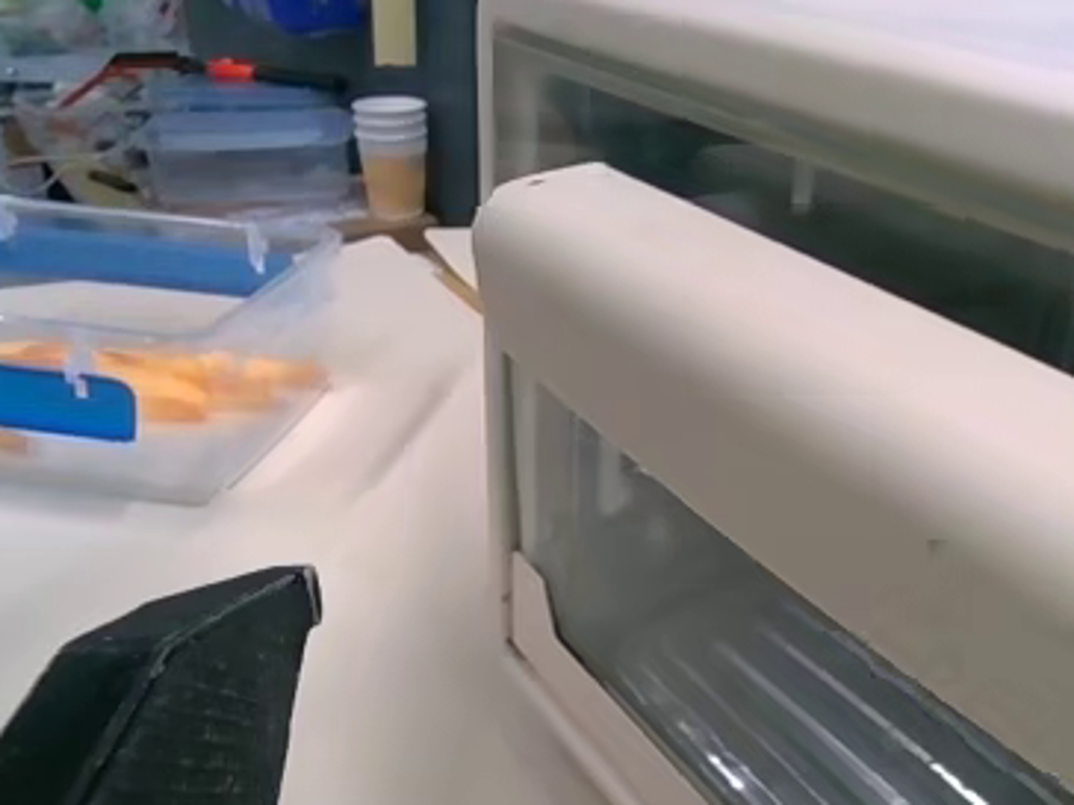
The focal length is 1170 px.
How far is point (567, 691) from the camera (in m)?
0.282
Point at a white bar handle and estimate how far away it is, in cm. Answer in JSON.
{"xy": [860, 464], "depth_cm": 11.2}
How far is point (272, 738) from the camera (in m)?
0.093
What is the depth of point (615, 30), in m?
0.202
